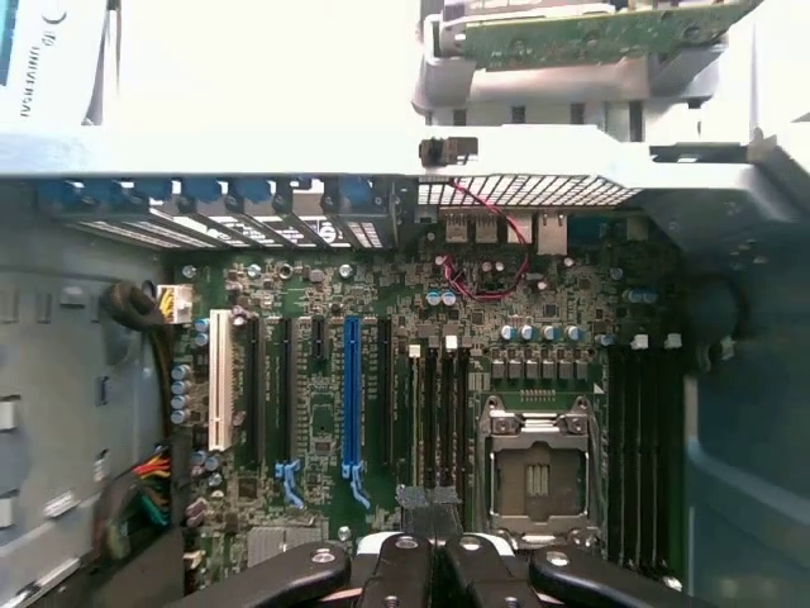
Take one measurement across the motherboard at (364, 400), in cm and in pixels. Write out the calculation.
Actual size ≈ 31.7 cm
Edges: (172, 410), (677, 384)
Apparent size = √((677 - 172)² + (410 - 384)²) = 506 px
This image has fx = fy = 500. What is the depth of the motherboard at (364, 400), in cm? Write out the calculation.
Distance = focal length · actual size / apparent size = 500 · 31.7 / 506 = 31.3 cm
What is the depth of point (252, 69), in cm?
33.7
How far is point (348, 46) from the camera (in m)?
0.34
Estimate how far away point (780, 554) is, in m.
0.23
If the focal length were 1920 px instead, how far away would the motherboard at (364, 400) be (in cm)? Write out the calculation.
Distance = focal length · actual size / apparent size = 1920 · 31.7 / 506 = 120.3 cm
